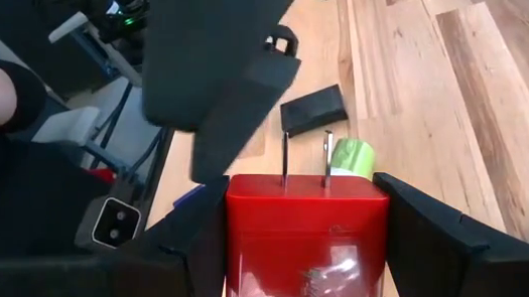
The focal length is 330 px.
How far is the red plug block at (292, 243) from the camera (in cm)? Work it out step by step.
Actual span ~ 4.3 cm
Edges: (228, 243), (385, 243)
Span in pixels = 385 - 228 = 157 px
Depth = focal length * actual span / span in pixels = 330 * 4.3 / 157 = 9.0 cm
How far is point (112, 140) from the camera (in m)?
2.063
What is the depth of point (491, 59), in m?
0.277
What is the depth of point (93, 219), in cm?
29.8
